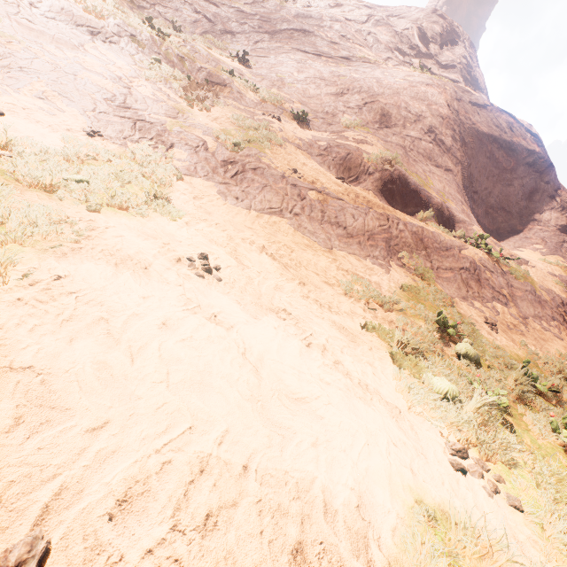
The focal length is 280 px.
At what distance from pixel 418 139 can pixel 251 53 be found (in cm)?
1161

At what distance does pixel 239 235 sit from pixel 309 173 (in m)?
4.09

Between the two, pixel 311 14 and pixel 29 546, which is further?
pixel 311 14

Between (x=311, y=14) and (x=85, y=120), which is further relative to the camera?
(x=311, y=14)

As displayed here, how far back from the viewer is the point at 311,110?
12672 millimetres

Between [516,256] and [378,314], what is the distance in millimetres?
10584

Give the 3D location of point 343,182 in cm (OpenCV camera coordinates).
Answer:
(191, -323, 904)

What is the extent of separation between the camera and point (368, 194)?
383 inches

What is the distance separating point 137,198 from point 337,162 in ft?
24.2

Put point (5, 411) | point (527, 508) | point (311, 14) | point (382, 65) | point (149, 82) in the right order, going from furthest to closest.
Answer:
point (311, 14) > point (382, 65) > point (149, 82) > point (527, 508) > point (5, 411)

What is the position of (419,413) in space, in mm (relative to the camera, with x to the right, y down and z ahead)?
(1377, 1314, 2871)

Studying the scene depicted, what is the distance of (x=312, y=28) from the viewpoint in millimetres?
20969

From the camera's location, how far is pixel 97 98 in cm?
722

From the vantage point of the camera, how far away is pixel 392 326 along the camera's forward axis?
4914 mm

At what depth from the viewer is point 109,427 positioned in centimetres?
159

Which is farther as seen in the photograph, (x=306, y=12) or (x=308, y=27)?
(x=306, y=12)

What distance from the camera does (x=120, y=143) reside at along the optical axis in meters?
6.60

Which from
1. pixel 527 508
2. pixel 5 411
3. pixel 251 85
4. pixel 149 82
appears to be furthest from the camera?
pixel 251 85

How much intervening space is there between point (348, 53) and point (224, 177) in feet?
61.3

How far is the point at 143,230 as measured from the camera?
4.01 metres

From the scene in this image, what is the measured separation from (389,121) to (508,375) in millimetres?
12659

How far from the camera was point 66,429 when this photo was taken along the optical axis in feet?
4.88

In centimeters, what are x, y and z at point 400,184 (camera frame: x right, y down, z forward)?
(418, -352, 1009)
